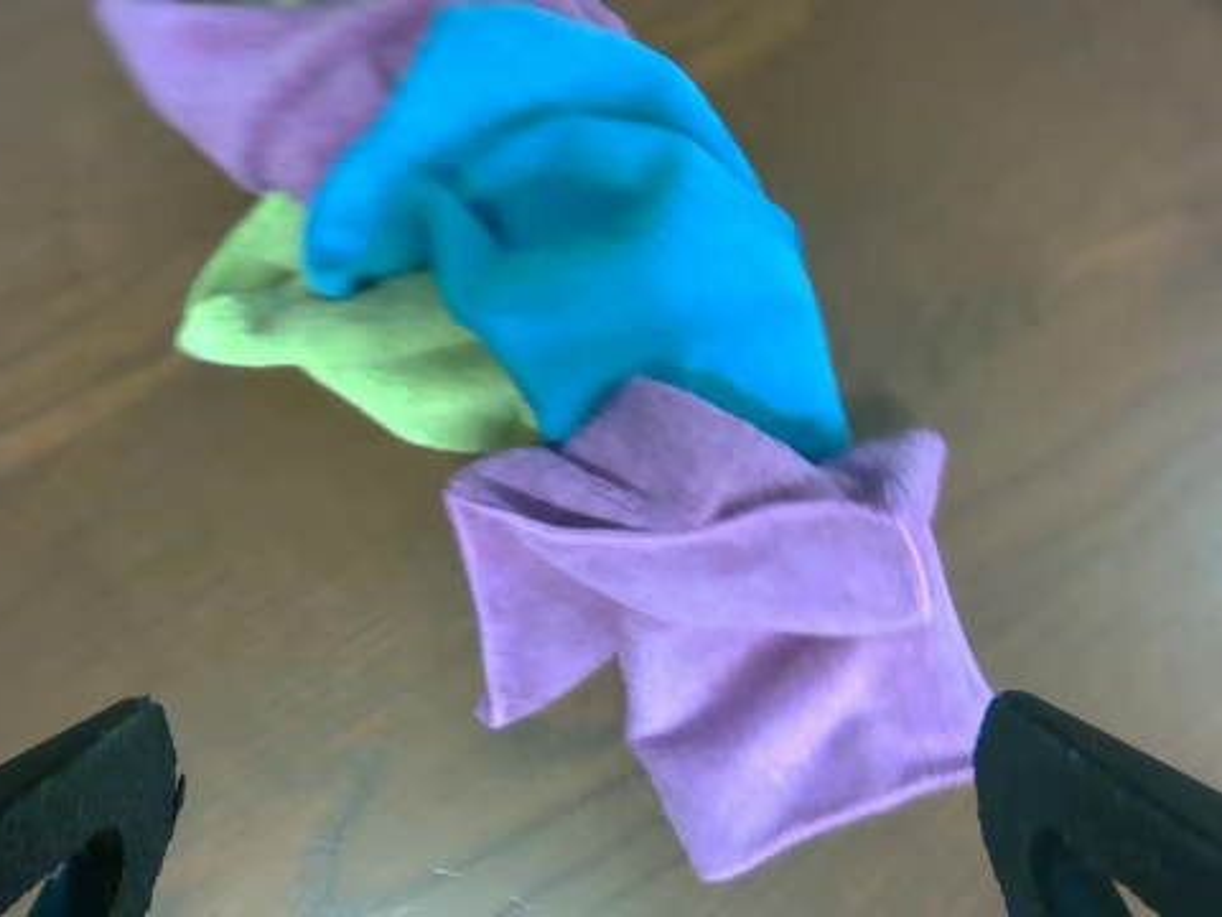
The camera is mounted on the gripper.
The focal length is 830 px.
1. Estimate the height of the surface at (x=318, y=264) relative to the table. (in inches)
1.5 in
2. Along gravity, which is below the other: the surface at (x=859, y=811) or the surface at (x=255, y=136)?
the surface at (x=859, y=811)
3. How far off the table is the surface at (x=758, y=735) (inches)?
0.8 in
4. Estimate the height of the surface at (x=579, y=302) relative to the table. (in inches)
3.3 in
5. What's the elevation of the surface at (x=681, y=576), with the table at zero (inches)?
2.7 in
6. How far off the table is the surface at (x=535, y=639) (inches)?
0.7 in
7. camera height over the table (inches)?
13.5 in
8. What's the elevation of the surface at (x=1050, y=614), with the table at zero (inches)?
0.0 in
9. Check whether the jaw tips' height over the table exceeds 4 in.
yes
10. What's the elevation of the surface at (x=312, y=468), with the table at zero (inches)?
0.0 in
